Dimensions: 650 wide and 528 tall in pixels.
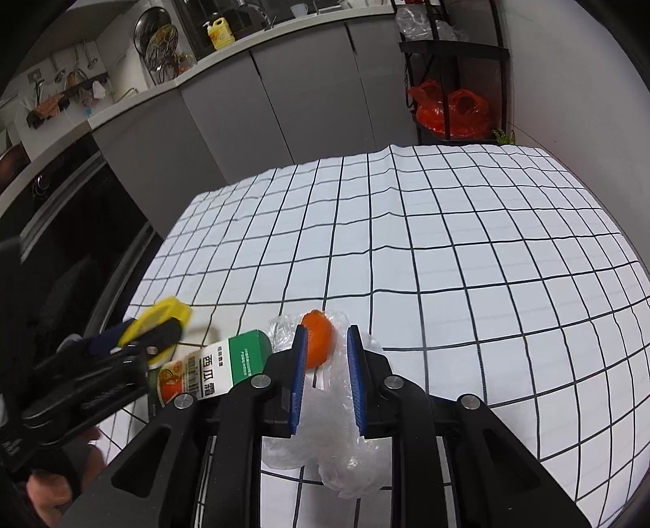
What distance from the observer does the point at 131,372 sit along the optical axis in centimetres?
8.9

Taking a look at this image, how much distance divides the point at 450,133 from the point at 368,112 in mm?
415

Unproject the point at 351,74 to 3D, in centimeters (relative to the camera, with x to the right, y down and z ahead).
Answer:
(8.7, -72.5, 67.1)

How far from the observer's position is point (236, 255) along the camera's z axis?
0.277 m

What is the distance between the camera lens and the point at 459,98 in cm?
43.6

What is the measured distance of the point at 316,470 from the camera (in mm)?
122

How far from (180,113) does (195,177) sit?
298 mm

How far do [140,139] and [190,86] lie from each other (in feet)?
1.148

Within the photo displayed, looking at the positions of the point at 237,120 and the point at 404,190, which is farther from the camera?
the point at 237,120

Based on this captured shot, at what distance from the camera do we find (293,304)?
8.29 inches

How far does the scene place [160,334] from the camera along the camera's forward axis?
137 mm

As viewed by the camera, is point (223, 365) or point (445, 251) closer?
point (223, 365)

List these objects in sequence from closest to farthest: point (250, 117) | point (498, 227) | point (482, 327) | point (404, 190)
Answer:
point (482, 327) → point (498, 227) → point (404, 190) → point (250, 117)

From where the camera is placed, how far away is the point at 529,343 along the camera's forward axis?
0.130 metres

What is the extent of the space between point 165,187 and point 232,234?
0.640 meters

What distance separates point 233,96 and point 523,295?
1.073 meters

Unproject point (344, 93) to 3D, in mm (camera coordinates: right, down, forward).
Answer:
(66, -675, 734)

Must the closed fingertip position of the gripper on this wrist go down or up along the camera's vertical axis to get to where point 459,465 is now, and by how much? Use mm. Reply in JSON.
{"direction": "down", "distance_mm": 17}

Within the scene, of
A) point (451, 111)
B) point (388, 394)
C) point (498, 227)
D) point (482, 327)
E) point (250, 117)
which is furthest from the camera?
point (250, 117)

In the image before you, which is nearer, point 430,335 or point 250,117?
point 430,335

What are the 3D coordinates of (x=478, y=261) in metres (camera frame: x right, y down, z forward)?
(0.130, -0.013, 0.186)

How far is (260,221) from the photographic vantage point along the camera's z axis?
30.8 centimetres

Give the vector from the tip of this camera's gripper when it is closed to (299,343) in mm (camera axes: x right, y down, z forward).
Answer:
(-12, -9, -29)

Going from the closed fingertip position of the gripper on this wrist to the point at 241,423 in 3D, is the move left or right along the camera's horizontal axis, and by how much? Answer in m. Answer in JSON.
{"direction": "left", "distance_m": 0.024}

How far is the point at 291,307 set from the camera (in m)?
0.209

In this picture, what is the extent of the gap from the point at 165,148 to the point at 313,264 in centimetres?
85.6

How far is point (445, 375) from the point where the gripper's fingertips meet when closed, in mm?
81
